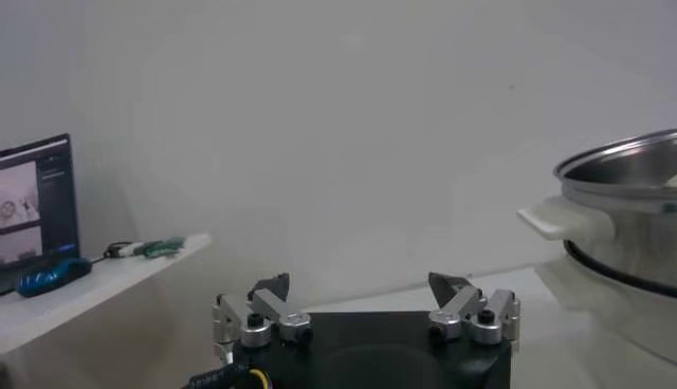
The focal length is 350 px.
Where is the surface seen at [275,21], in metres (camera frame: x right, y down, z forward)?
(-0.121, -0.322, 0.633)

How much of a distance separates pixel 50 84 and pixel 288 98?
0.518 meters

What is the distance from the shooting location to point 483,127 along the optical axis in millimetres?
609

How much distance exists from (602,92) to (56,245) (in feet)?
3.255

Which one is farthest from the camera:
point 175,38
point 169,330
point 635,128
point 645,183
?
point 169,330

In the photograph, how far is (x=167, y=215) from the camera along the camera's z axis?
0.732 metres

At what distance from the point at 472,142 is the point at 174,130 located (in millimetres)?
578

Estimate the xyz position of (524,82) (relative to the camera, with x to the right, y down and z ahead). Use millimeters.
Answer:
(310, -195, 586)

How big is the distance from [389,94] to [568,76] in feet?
0.974

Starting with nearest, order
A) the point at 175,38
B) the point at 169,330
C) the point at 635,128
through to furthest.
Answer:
the point at 635,128 < the point at 175,38 < the point at 169,330

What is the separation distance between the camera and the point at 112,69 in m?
0.696

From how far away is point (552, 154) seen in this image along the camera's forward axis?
0.600 m

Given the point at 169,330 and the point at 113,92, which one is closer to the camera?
the point at 113,92

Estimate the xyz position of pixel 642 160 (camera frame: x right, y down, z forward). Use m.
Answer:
(0.325, -0.041, 0.371)

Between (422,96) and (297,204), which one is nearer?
(422,96)

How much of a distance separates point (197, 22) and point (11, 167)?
45.2 centimetres

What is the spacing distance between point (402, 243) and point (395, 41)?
36.7cm

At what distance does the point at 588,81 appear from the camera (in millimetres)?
571

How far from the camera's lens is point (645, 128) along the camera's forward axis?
1.873 feet

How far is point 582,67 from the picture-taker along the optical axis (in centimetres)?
56.8

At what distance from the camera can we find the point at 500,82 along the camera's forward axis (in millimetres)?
592

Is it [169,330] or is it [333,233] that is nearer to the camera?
[333,233]

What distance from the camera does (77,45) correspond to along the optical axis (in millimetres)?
700
